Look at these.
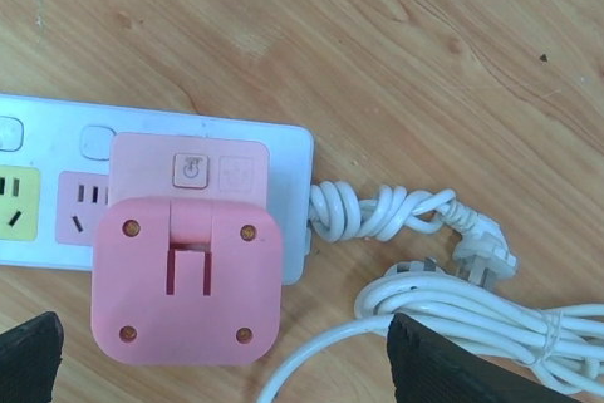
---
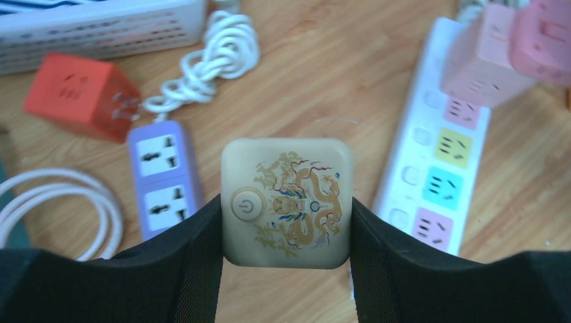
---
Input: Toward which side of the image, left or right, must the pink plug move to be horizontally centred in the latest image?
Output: Left
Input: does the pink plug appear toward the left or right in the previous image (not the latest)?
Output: Left
